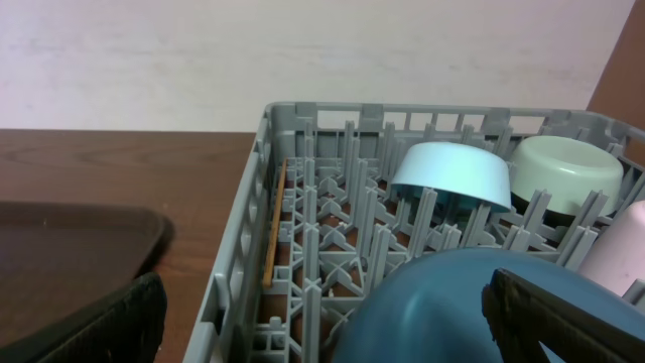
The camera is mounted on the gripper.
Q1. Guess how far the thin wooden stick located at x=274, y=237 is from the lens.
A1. About 13.1in

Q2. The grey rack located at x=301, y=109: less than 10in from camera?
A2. No

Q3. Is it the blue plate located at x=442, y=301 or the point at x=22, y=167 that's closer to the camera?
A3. The blue plate located at x=442, y=301

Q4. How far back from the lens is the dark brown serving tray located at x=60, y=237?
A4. About 13.6in

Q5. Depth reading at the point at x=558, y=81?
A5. About 23.3in

